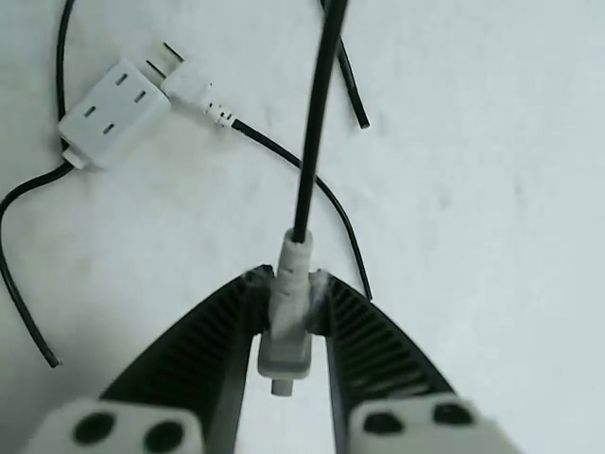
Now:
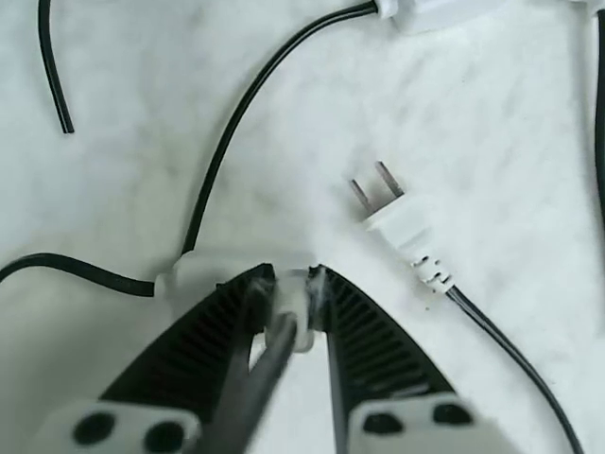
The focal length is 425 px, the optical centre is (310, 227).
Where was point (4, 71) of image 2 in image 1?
out of view
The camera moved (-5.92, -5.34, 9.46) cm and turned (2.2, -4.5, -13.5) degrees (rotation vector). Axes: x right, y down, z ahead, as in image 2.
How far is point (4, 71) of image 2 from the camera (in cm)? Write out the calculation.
Match in image 1: out of view, so can't triangulate
Depth: about 15.6 cm
